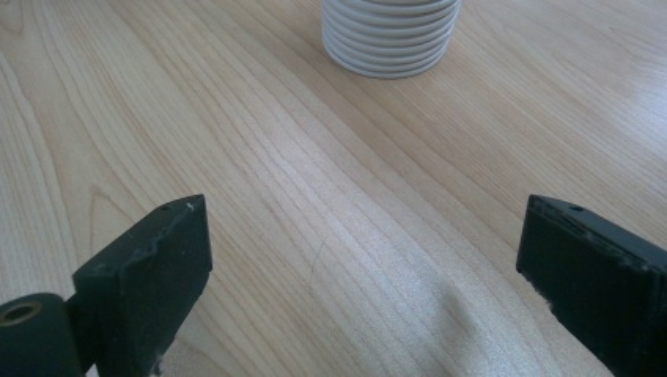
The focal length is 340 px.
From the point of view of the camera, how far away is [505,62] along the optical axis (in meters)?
0.188

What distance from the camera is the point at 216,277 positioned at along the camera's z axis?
0.130m

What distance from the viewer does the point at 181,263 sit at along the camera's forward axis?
0.251ft

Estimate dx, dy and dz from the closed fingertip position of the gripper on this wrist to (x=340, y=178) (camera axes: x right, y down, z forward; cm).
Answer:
(-0.5, -1.1, 3.9)

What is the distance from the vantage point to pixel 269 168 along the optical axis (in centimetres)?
15.4

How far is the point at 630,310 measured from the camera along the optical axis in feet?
0.206

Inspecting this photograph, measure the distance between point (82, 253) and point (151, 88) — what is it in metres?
0.091

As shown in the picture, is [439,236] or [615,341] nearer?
[615,341]

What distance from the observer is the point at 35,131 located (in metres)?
0.167

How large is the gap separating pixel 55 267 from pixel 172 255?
9.6 centimetres

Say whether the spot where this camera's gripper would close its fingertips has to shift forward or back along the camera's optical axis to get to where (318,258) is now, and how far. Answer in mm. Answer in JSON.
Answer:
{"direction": "forward", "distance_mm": 21}

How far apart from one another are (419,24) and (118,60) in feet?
0.542

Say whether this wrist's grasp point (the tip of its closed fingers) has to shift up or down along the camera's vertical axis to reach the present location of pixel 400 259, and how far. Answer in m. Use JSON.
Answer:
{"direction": "down", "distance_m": 0.021}

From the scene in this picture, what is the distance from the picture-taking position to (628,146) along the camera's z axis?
0.158 metres

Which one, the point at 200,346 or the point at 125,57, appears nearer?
the point at 200,346

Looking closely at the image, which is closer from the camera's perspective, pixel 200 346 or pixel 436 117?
pixel 200 346

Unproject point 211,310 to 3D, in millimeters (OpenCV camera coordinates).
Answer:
(-44, 44, 123)

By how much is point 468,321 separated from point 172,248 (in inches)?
3.98

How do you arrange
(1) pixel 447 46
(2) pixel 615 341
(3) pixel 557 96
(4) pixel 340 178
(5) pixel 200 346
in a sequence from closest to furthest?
1. (2) pixel 615 341
2. (5) pixel 200 346
3. (4) pixel 340 178
4. (3) pixel 557 96
5. (1) pixel 447 46

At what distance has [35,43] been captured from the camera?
20.1 centimetres

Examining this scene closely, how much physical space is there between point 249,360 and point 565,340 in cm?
10.9

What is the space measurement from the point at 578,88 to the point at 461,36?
6.8 cm

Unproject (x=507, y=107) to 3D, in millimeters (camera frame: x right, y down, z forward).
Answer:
(88, -41, 171)

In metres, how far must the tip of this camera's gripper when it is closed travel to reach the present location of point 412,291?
0.040

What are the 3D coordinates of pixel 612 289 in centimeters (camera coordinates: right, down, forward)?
(5.4, 2.0, 6.6)

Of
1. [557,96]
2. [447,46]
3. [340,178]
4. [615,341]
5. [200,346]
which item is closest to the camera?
[615,341]

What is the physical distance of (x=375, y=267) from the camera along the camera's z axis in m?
0.131
